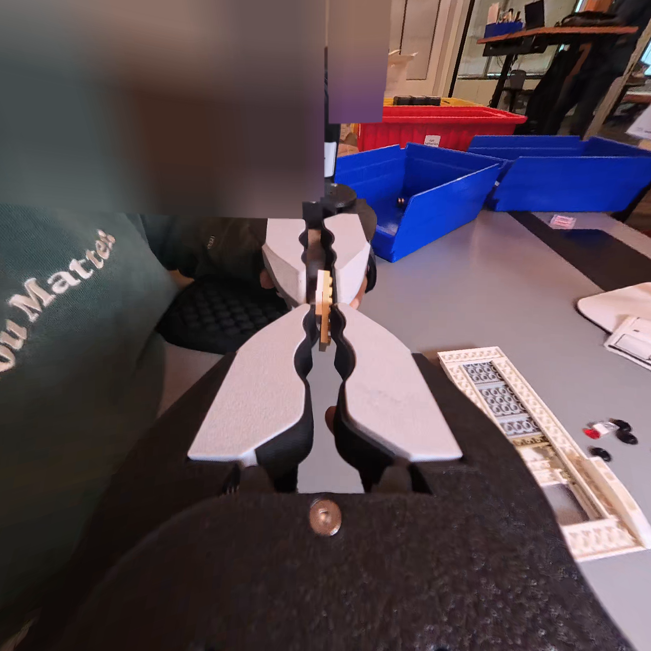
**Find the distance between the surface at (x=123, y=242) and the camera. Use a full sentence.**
From the viewpoint of this photo, the surface at (x=123, y=242) is 231 millimeters away.

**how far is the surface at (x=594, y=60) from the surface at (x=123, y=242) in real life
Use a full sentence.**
The estimated distance from the surface at (x=594, y=60) to the surface at (x=123, y=242) is 3809 millimeters.

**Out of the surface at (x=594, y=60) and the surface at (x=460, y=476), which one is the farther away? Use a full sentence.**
For the surface at (x=594, y=60) versus the surface at (x=460, y=476), the deeper object is the surface at (x=594, y=60).

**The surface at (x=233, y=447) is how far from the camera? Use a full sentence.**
Measured from the camera, the surface at (x=233, y=447) is 65 millimeters away.

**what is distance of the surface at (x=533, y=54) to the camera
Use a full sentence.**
The surface at (x=533, y=54) appears at a camera distance of 4196 millimeters.

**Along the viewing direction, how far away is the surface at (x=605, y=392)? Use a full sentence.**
Seen from the camera, the surface at (x=605, y=392) lies at a depth of 254 millimeters.

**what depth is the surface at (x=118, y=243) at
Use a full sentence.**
Relative to the camera, the surface at (x=118, y=243) sits at a depth of 225 millimeters.

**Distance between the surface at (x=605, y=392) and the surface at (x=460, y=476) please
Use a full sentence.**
The real-world distance between the surface at (x=605, y=392) and the surface at (x=460, y=476) is approximately 303 millimeters.

